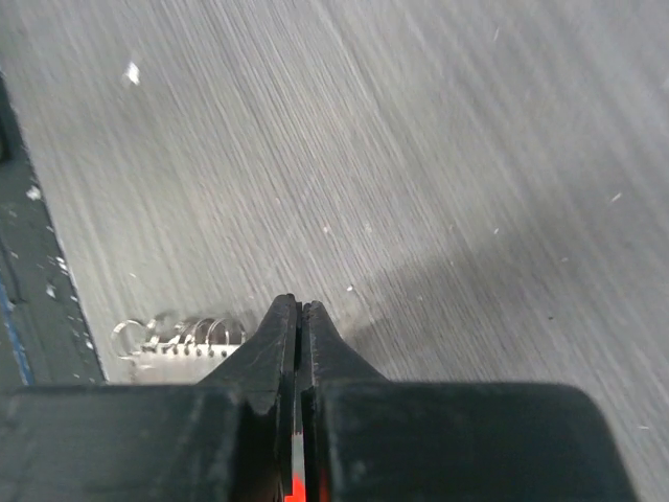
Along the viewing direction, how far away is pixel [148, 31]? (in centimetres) 28.2 centimetres
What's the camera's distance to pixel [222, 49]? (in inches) 10.5 inches
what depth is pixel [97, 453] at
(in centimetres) 3.1 centimetres
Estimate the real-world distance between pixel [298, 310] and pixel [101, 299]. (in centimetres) 20.8 centimetres
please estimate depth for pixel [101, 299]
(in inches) 11.2 inches
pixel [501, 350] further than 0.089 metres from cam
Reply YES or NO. YES
